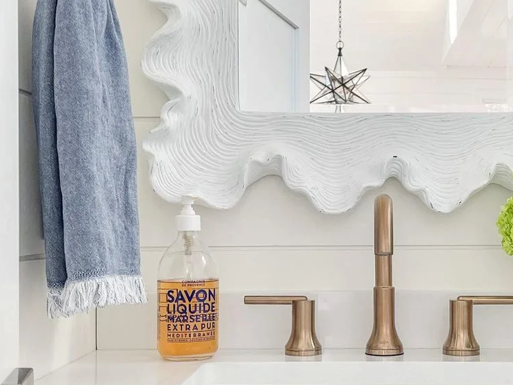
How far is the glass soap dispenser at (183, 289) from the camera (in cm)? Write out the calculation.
Edge pixels: (187, 198), (187, 360)
Real size ≈ 23.3 cm
Size in the image = 360 - 198 = 162 px
Focal length ≈ 820 px
Depth = focal length · real size / size in the image = 820 · 23.3 / 162 = 117.9 cm
